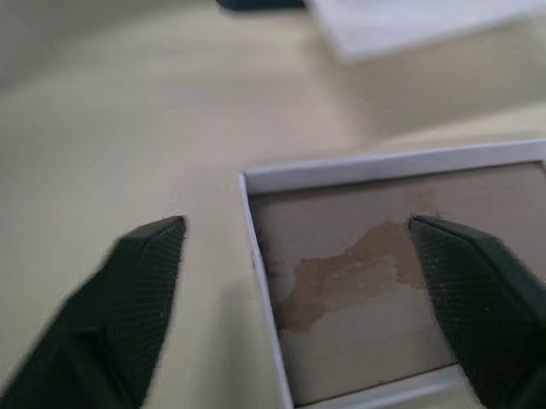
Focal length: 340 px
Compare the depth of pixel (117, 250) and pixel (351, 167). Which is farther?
Pixel (351, 167)
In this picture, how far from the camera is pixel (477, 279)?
Approx. 7.0cm
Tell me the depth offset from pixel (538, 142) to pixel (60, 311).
Approx. -12.8cm
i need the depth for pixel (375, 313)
Approx. 14.0cm
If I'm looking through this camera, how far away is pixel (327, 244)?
Approx. 15.3cm
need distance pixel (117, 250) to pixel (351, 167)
Approx. 12.1cm
